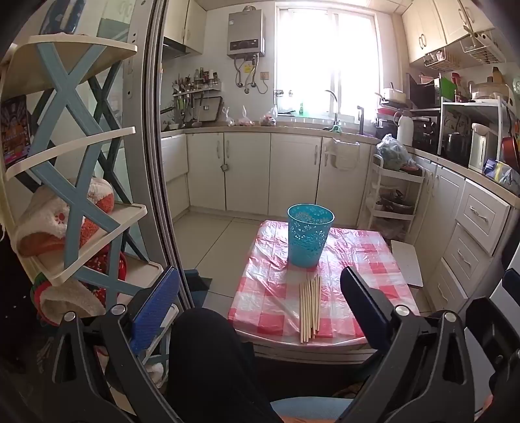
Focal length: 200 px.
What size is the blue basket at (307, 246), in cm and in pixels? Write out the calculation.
Real span ≈ 19.2 cm
Opposite edges: (310, 204), (310, 267)
Span in pixels = 267 - 204 = 63 px
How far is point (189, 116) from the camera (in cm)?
182.2
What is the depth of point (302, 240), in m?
0.53
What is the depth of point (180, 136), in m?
1.43
